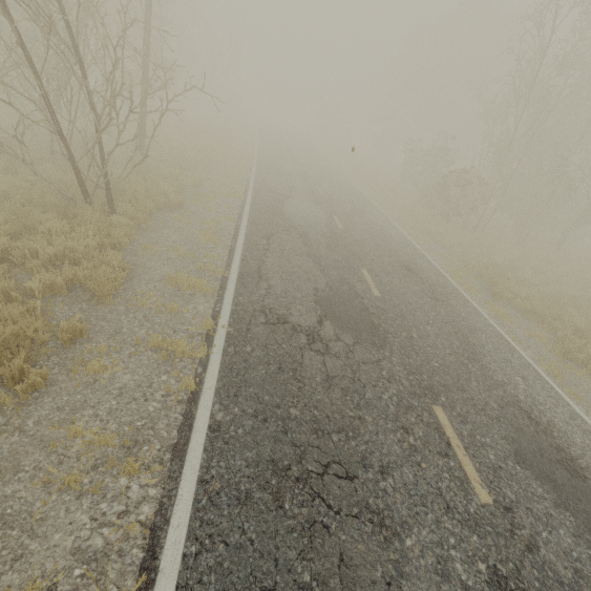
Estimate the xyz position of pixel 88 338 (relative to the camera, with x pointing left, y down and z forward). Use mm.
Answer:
(3145, 645, 5049)

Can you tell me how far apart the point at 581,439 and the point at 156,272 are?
860 centimetres

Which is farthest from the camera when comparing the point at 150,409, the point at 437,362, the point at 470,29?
the point at 470,29

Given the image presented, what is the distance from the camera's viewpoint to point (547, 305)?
1128 cm

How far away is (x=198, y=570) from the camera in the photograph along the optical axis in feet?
9.82

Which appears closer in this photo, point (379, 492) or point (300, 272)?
point (379, 492)

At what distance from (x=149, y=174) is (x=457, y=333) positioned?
1126 cm

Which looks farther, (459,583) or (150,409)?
(150,409)

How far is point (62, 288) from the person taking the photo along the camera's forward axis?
221 inches

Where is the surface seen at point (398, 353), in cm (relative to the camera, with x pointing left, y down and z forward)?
(-199, 111, 661)

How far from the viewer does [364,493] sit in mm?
3965

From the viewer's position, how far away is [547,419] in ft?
20.6

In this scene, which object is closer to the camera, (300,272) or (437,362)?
(437,362)

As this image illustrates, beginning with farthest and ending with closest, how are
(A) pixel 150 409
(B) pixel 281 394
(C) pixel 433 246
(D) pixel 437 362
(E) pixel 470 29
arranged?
(E) pixel 470 29
(C) pixel 433 246
(D) pixel 437 362
(B) pixel 281 394
(A) pixel 150 409

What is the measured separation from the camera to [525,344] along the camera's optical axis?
9286mm

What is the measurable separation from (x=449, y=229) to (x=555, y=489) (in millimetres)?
14557

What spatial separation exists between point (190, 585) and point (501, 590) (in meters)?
3.04

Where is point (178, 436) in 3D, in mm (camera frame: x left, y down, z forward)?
(1417, 1698, 4097)

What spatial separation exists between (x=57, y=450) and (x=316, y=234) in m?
9.25

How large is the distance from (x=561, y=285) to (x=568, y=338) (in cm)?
699
